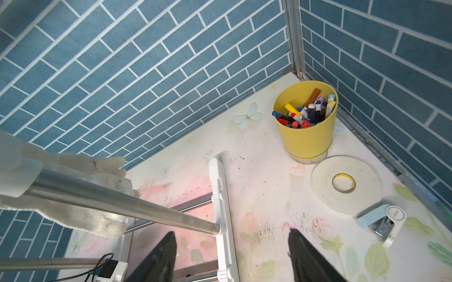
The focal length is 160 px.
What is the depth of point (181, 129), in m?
0.70
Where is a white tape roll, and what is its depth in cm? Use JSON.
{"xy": [360, 193], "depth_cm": 32.5}
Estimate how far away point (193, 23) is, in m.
0.45
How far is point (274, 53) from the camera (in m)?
0.57
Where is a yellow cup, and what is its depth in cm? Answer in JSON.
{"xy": [306, 143], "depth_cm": 32.4}
